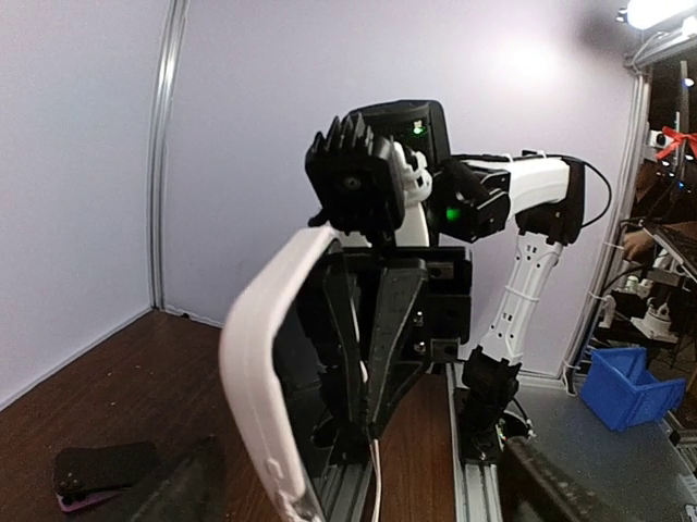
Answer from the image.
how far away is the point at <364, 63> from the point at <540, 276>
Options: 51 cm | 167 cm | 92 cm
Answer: 51 cm
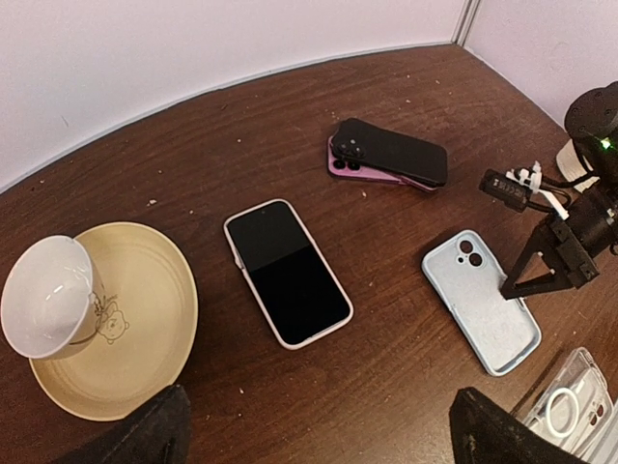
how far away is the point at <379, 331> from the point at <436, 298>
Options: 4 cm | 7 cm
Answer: 7 cm
